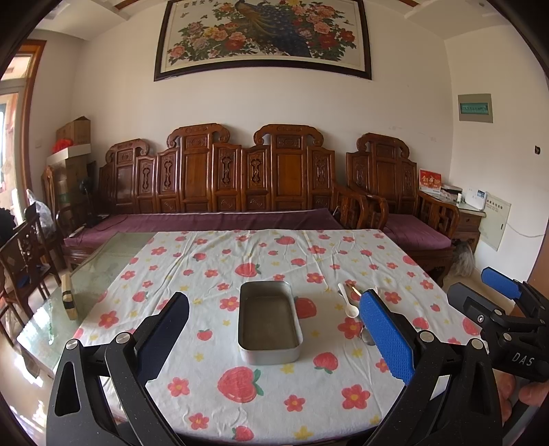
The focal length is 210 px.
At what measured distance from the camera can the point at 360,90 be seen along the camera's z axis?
132.6 centimetres

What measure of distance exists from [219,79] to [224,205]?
1023mm

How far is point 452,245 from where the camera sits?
1.068 metres

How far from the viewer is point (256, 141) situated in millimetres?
1455

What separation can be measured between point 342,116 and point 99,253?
181.0cm

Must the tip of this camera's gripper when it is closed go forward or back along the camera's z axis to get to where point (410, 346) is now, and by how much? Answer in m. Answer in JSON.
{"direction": "back", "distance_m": 0.070}

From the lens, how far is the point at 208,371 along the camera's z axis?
32.9 cm

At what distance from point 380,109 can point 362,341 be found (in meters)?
1.757

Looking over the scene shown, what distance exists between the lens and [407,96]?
51.70 inches

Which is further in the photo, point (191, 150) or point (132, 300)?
point (191, 150)

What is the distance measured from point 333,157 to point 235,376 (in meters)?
1.528

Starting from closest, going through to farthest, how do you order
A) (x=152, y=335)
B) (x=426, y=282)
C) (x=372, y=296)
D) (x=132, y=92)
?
(x=152, y=335), (x=372, y=296), (x=426, y=282), (x=132, y=92)

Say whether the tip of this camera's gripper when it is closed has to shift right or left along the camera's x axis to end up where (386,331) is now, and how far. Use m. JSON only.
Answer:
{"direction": "right", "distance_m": 0.052}

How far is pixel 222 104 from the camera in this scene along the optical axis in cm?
137.0

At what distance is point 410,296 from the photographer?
0.513m

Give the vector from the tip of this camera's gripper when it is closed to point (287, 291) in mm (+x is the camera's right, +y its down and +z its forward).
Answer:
(34, 110, 383)

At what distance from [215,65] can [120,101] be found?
37.30 inches

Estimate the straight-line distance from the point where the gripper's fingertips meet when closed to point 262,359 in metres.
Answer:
0.291

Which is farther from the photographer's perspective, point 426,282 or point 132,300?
point 426,282

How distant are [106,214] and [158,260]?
4.461ft

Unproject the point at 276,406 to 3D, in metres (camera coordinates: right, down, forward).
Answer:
(0.004, 0.292, 0.269)

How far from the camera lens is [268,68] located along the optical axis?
1.266 m

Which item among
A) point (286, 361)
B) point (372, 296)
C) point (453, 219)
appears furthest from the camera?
point (453, 219)

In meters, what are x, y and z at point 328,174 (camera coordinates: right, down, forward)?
(0.409, -0.443, 1.514)

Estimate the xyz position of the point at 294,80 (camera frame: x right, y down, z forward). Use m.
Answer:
(0.157, -1.178, 1.313)

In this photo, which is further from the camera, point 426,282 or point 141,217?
point 141,217

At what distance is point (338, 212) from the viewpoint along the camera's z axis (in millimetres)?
1405
